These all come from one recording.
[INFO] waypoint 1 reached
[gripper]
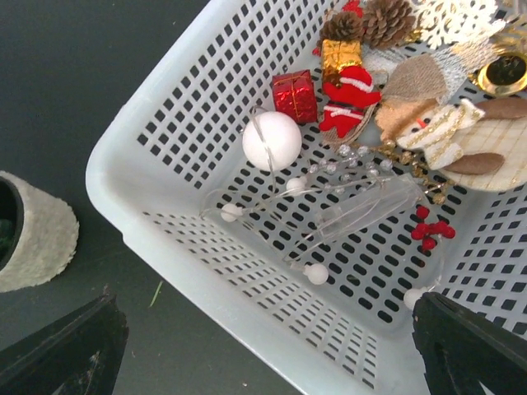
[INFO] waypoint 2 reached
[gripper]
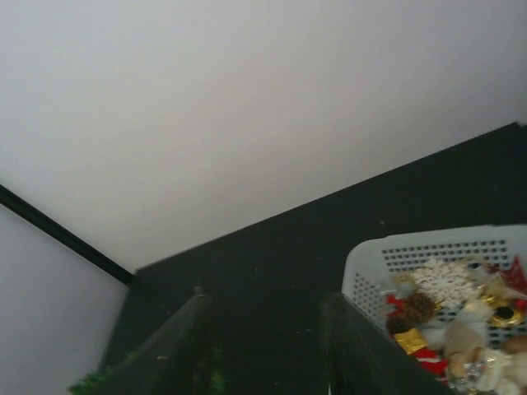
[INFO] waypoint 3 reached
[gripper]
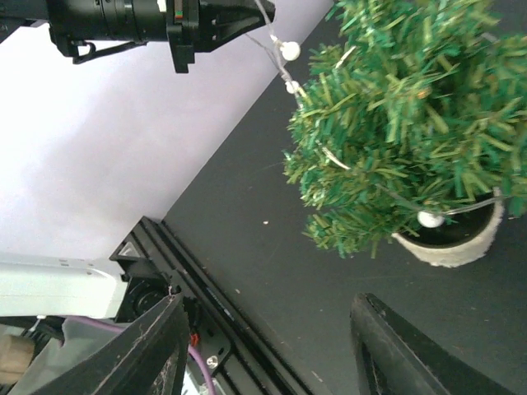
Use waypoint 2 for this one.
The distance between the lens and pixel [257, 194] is 0.814 m.
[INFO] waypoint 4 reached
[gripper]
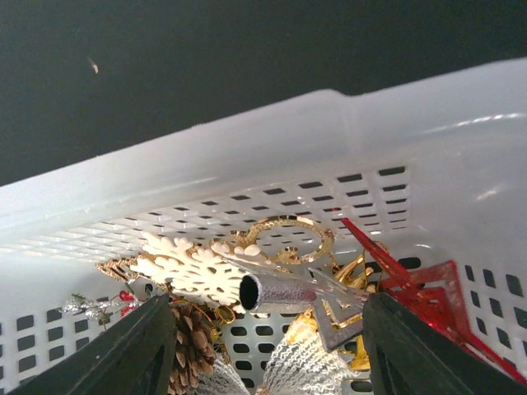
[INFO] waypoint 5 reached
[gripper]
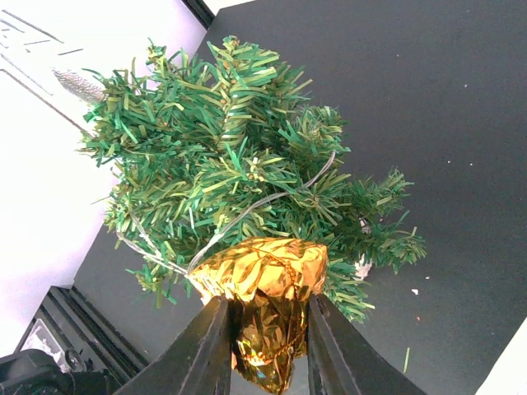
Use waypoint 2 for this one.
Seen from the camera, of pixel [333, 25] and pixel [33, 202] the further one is pixel [33, 202].
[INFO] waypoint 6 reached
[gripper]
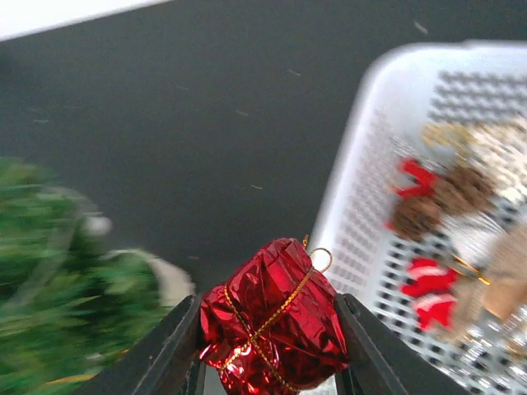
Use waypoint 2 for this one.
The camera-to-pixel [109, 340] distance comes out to 0.966 m.
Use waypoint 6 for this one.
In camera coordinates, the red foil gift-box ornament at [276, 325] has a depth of 0.080 m.
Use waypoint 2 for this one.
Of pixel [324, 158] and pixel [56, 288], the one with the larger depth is pixel [56, 288].
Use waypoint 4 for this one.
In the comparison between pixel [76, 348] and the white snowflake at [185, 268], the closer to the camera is the white snowflake at [185, 268].
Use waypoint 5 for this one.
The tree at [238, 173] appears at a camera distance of 0.147 m.
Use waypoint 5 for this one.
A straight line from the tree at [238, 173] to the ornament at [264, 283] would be 0.072 m long.
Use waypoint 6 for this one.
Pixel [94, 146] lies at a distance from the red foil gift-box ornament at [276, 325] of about 0.484 m.
